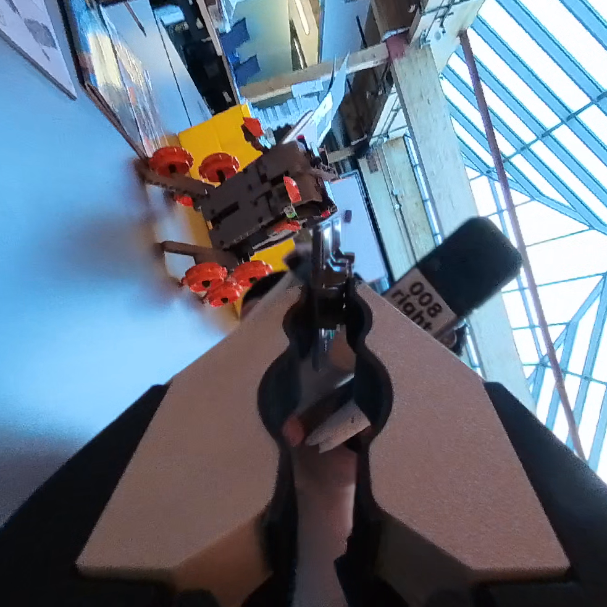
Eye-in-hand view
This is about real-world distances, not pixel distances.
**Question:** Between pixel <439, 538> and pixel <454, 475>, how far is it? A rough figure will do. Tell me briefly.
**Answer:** Roughly 1 cm in a straight line.

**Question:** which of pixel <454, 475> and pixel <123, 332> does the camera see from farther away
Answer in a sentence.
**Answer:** Pixel <123, 332> is the more distant one.

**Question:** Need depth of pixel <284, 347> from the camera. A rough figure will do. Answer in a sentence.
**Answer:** It's about 10 cm away.

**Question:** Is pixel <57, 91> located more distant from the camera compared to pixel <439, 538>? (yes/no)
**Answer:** Yes

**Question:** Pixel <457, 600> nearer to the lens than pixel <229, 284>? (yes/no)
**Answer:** Yes

